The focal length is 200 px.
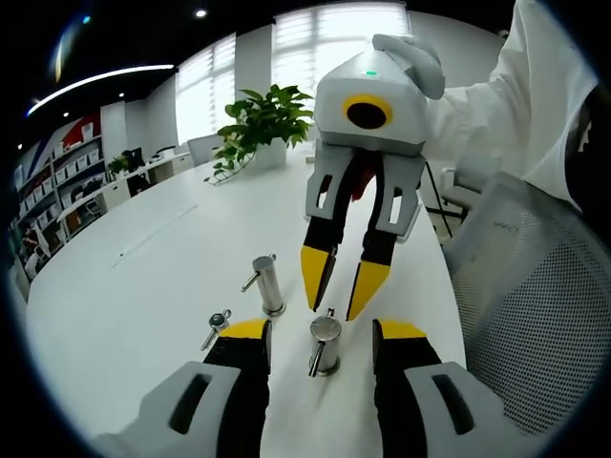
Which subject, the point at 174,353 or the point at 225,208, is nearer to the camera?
the point at 174,353

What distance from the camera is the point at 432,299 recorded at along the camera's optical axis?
0.679ft

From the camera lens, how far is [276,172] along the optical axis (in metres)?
0.736

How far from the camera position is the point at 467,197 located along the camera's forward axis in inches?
54.71

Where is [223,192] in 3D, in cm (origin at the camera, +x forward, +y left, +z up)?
(55.6, 28.6, 12.4)

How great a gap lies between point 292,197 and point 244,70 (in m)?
2.857

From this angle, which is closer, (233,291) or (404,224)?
(404,224)

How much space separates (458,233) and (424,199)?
7.320 ft

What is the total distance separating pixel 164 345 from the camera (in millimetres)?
144

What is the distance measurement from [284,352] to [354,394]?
74 mm

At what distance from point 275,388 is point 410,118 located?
214 mm

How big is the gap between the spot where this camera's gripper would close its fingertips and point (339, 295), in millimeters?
111

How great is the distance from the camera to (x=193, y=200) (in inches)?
19.96

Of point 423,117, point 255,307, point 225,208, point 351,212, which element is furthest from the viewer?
point 225,208

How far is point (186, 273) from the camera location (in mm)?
248

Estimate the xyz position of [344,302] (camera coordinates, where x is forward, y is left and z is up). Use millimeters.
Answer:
(213, -28, -77)

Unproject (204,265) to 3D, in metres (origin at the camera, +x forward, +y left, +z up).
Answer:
(0.264, 0.169, -0.049)

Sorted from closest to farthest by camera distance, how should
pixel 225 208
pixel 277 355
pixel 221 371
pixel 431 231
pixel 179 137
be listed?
pixel 221 371 → pixel 277 355 → pixel 431 231 → pixel 225 208 → pixel 179 137

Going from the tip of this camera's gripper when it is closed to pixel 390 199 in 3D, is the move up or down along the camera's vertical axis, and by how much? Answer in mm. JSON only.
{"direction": "up", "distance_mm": 82}

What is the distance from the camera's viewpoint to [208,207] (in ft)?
1.501

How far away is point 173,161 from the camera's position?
2.267 metres

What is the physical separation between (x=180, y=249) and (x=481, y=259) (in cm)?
47.7

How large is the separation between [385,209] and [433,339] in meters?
0.146

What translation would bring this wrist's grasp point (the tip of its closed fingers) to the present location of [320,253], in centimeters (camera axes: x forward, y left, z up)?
(2.6, 0.2, 4.4)

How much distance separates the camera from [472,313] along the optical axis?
187 millimetres

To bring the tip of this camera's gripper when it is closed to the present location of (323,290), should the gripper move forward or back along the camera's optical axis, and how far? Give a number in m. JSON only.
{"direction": "forward", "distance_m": 0.031}

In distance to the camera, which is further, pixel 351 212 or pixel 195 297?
pixel 351 212
